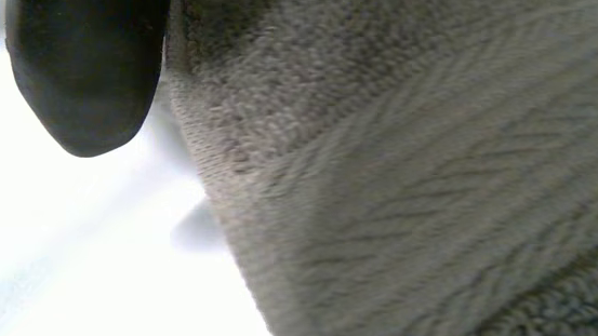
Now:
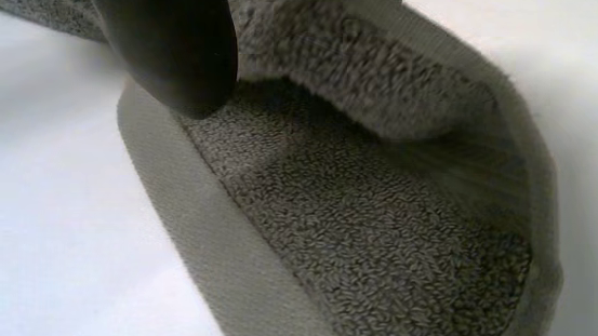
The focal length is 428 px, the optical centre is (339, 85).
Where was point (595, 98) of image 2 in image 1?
out of view
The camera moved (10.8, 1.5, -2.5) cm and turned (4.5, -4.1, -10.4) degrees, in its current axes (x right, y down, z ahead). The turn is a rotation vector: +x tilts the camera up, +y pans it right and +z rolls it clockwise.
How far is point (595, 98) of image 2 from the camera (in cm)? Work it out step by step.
Match in image 1: out of view, so can't triangulate
Depth by eye ≈ 21.5 cm
